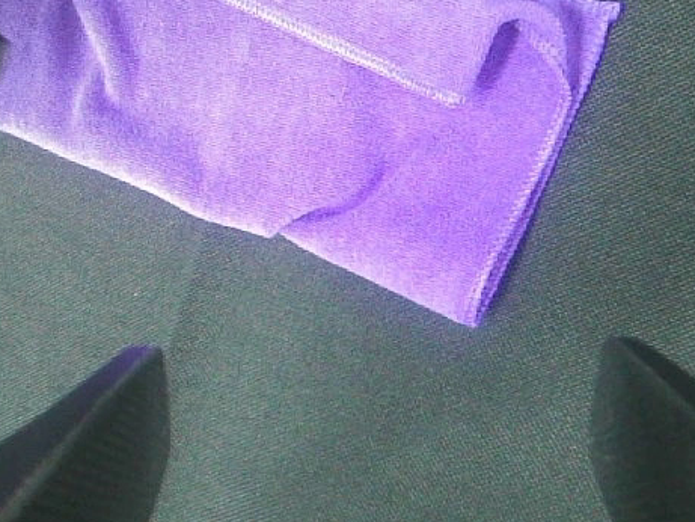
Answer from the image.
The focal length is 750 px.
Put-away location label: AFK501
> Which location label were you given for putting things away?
AFK501
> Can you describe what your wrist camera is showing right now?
A purple cloth with stitched edges lies partly folded on a dark, woven-looking surface. Two dark, blurry gripper fingers reach in from the lower left and lower right corners, and nothing is held between them.
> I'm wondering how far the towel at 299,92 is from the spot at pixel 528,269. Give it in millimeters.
117
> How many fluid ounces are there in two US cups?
Two US cups hold 16 US fluid ounces.
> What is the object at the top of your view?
It is a purple cloth, like a small towel, with stitched edges.
